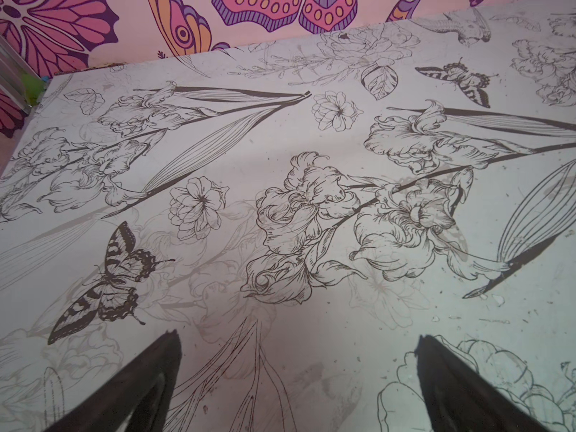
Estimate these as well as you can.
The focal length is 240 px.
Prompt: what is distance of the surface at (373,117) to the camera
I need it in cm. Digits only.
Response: 26.4

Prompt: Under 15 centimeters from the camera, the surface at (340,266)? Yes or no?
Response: No.

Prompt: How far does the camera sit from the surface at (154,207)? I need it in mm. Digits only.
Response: 225

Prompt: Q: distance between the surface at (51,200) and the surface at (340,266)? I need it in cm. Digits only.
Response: 27.5

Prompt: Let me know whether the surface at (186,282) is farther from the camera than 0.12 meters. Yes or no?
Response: Yes.

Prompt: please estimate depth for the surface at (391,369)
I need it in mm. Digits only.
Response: 151

